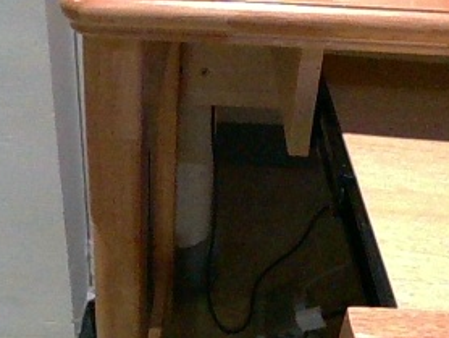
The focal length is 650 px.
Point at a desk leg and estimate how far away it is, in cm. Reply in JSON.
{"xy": [113, 62], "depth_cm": 39.3}
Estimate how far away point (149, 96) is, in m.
0.439
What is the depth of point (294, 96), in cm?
40.3
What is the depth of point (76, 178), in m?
0.816
